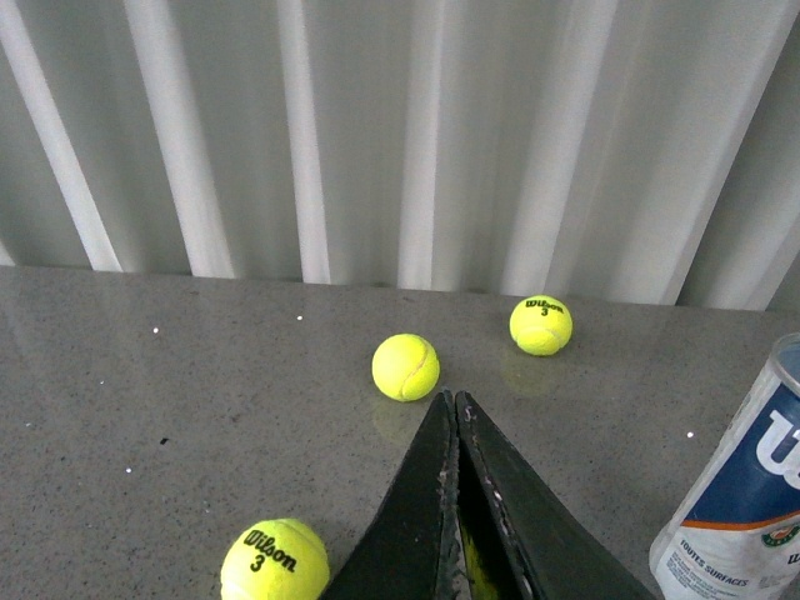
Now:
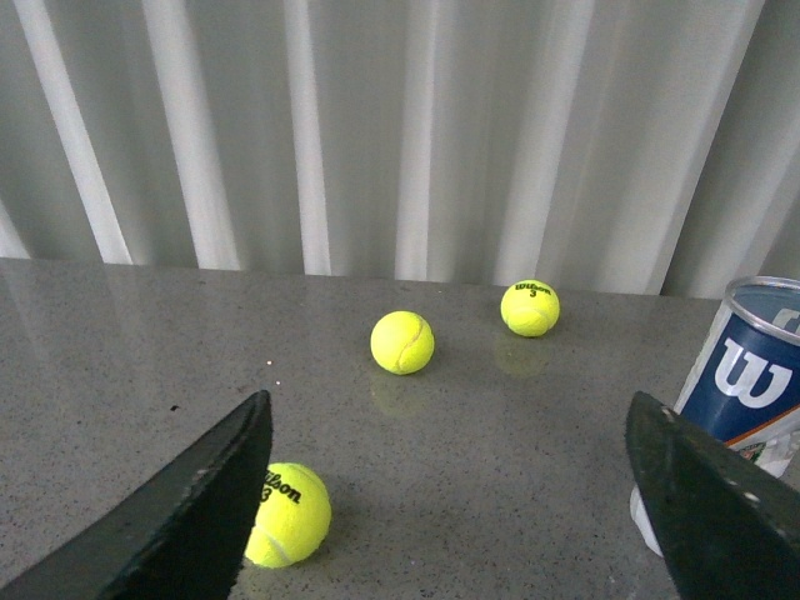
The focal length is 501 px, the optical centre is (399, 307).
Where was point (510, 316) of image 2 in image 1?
[520, 335]
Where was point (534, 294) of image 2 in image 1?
[545, 312]
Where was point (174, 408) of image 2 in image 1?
[164, 441]
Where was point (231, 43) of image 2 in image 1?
[221, 39]
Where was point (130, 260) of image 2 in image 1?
[120, 267]
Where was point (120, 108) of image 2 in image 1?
[103, 108]
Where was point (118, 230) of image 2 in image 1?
[105, 237]
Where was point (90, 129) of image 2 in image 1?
[71, 131]
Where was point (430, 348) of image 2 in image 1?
[435, 374]
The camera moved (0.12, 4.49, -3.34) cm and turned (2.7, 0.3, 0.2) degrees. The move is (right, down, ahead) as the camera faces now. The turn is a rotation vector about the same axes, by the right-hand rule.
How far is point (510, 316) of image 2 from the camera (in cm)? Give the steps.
In image 1: (520, 335)
Lens distortion: small
Corrected for the turn = (520, 335) rotated by (-2.7, -0.3, -0.2) degrees = (518, 358)
Disparity in y = 358 - 316 = 42 px
Pixels from centre = 358 - 307 = 51 px
Depth = (focal length × move down - pixels from centre × move ahead) / disparity = (501 × 4.49 - 51 × (-3.34)) / 42 = (2249.49 - (-170.34)) / 42 = 2419.83 / 42 = 57.6 cm
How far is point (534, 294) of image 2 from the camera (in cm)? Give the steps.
In image 1: (545, 312)
Lens distortion: small
Corrected for the turn = (545, 312) rotated by (-2.7, -0.3, -0.2) degrees = (542, 335)
Disparity in y = 335 - 294 = 41 px
Pixels from centre = 335 - 307 = 28 px
Depth = (focal length × move down - pixels from centre × move ahead) / disparity = (501 × 4.49 - 28 × (-3.34)) / 41 = (2249.49 - (-93.52)) / 41 = 2343.01 / 41 = 57.1 cm
